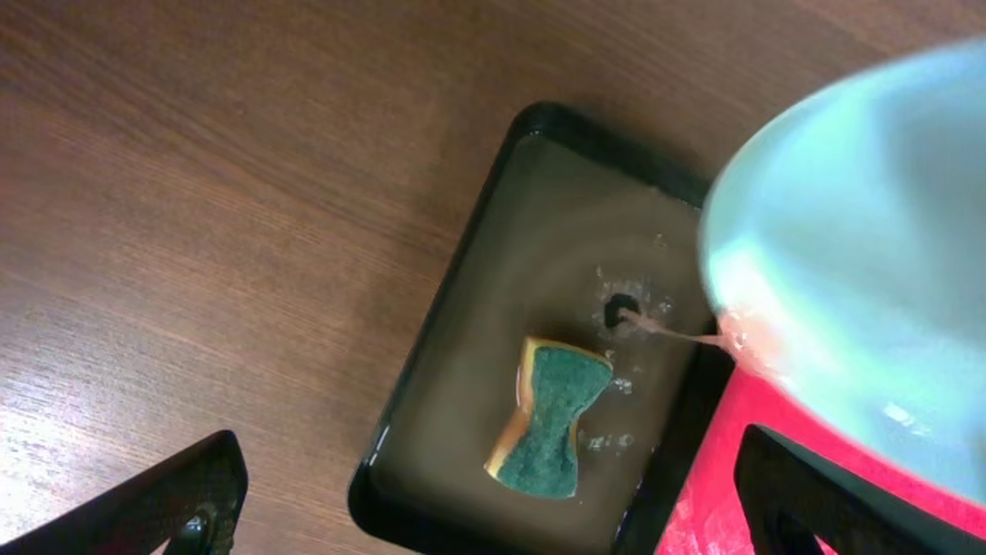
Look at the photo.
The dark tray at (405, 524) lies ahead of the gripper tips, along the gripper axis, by fourteen centimetres.
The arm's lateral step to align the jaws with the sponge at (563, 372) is four centimetres right.
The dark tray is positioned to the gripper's left.
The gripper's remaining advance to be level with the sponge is eighteen centimetres.
